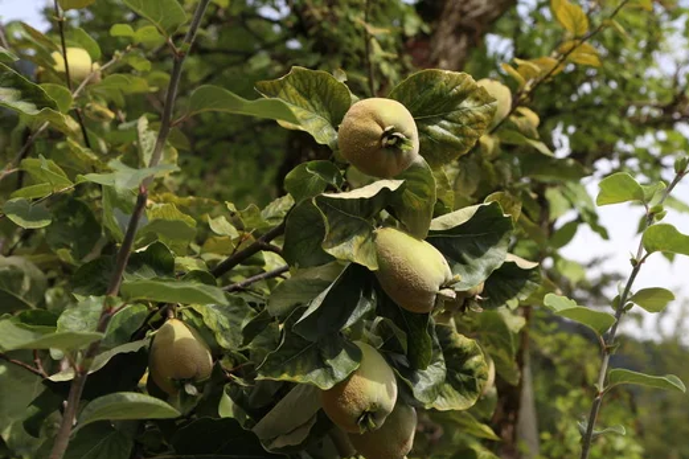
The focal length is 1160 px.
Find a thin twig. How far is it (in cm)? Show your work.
Location: (249, 250)
Endpoints: (212, 274), (284, 228)
Size in pixels = sqrt((284 - 212)^2 + (274 - 228)^2) = 85 px
Physical size ≈ 7.6 cm
Depth = focal length * physical size / size in pixels = 1160 * 7.6 / 85 = 103.7 cm
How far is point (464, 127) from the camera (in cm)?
95.0
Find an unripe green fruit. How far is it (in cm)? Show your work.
Location: (363, 394)
Endpoints: (341, 429), (384, 359)
Size in pixels = sqrt((384 - 341)^2 + (429 - 359)^2) = 82 px
Physical size ≈ 6.4 cm
Depth = focal length * physical size / size in pixels = 1160 * 6.4 / 82 = 90.5 cm
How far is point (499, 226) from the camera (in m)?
0.96
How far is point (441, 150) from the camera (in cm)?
95.6
